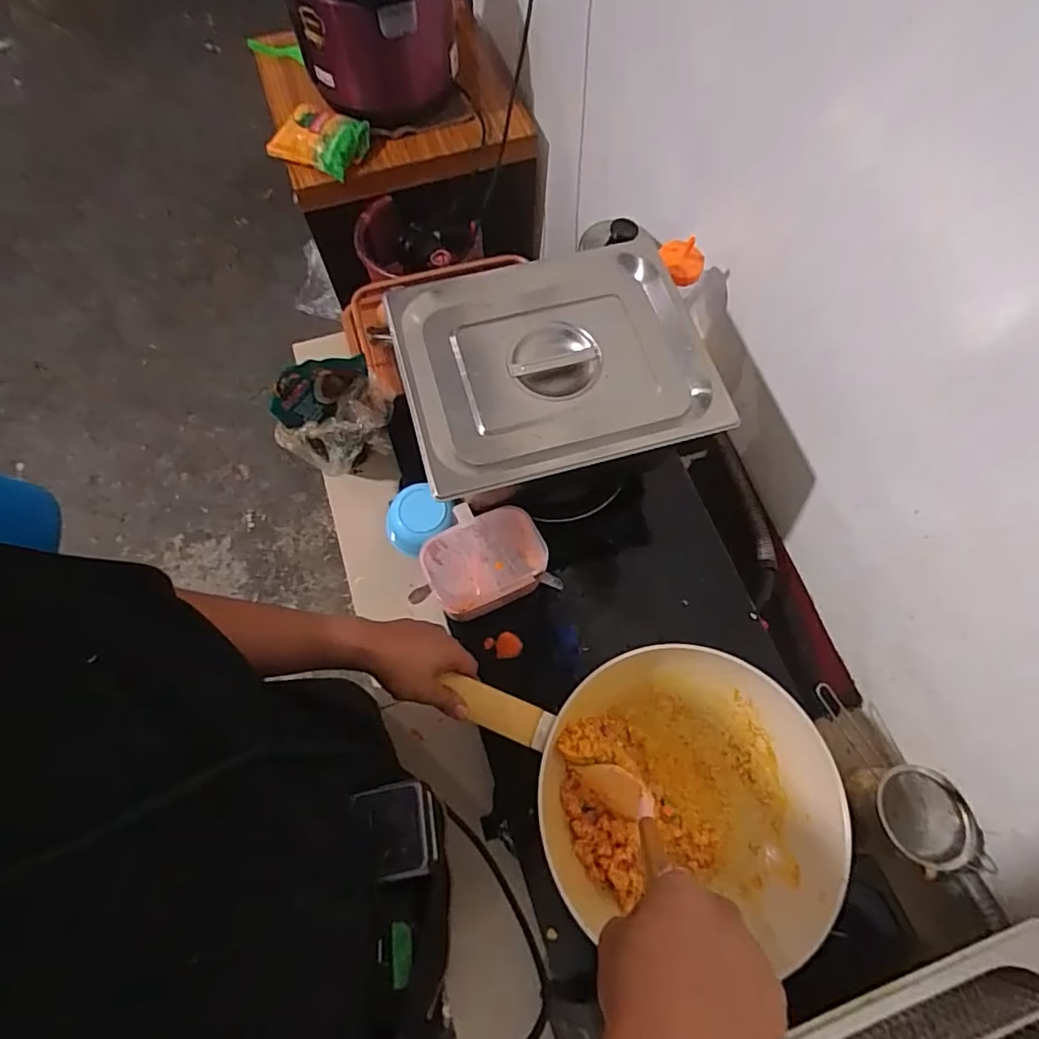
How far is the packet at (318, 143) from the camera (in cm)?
108.4
